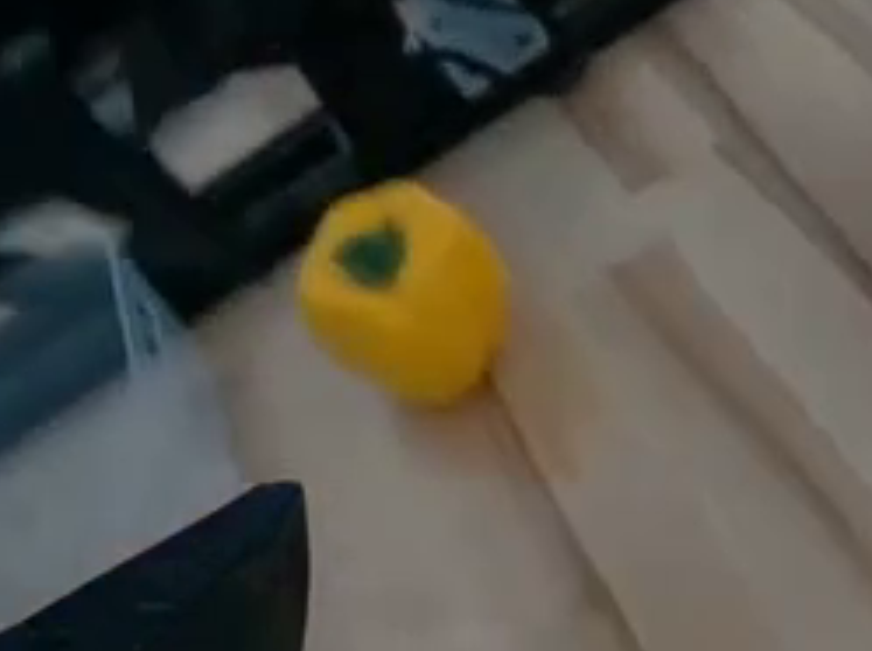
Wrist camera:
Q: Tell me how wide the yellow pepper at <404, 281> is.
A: 3 inches
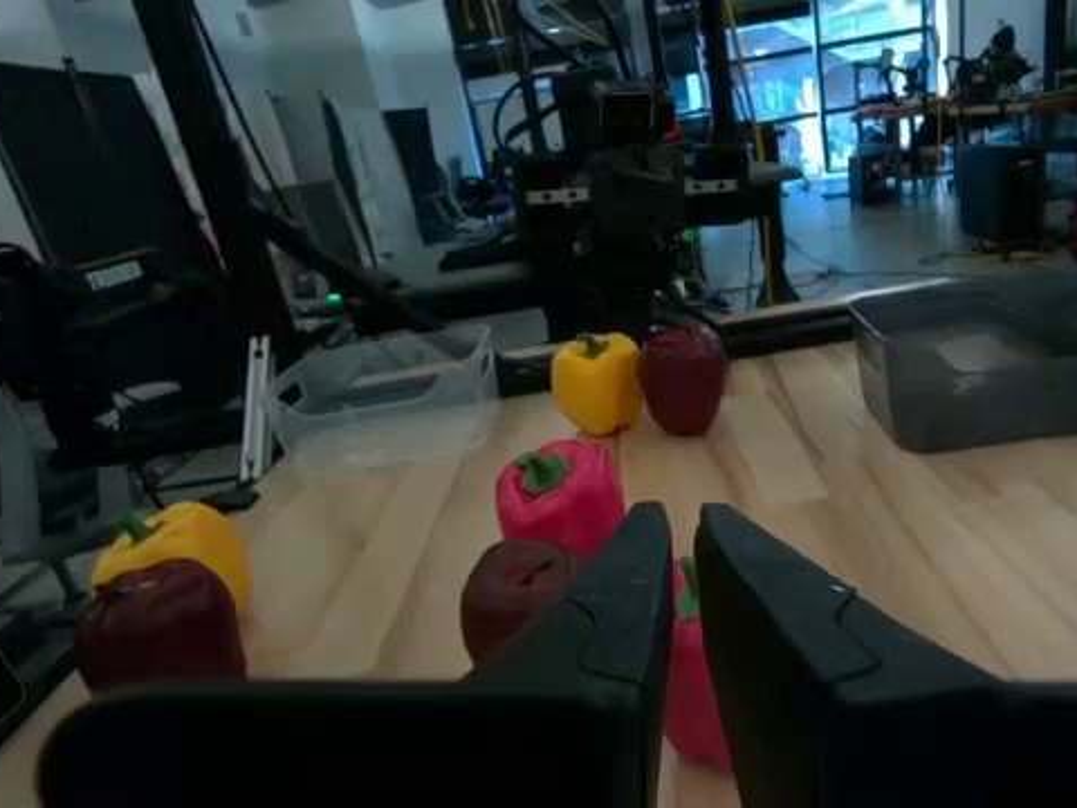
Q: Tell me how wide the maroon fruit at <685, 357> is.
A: 3 inches
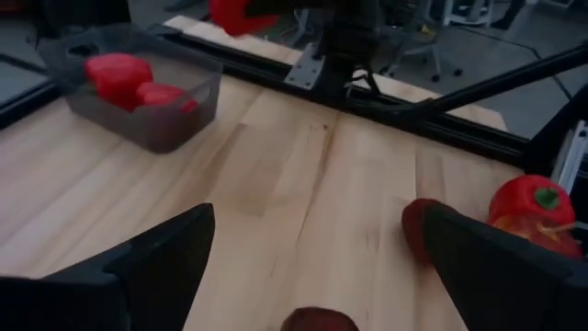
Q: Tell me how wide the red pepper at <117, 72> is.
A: 3 inches
